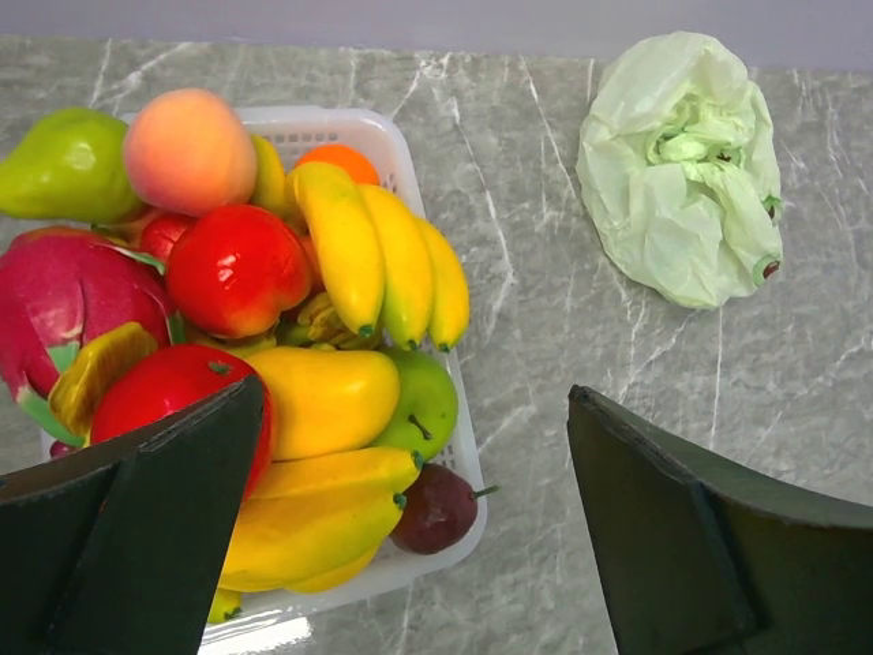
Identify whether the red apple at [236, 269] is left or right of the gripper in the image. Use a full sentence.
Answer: To center on the red apple at [236, 269], the arm must translate left.
